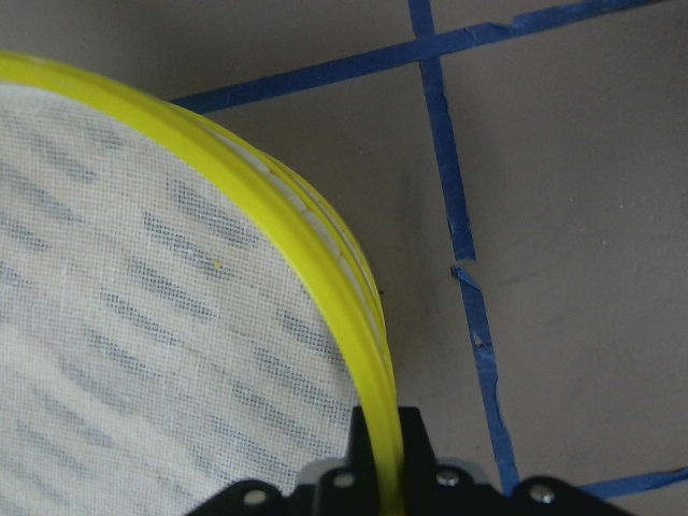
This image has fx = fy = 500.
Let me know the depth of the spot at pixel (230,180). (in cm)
The spot at pixel (230,180) sits 12.4 centimetres from the camera.

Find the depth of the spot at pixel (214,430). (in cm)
The spot at pixel (214,430) appears at a camera distance of 18.8 centimetres.

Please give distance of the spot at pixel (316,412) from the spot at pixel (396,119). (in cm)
Straight-line distance, the spot at pixel (316,412) to the spot at pixel (396,119): 14.2 centimetres.

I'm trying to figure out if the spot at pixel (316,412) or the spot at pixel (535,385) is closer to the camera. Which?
For the spot at pixel (316,412) versus the spot at pixel (535,385), closer to the camera is the spot at pixel (316,412).

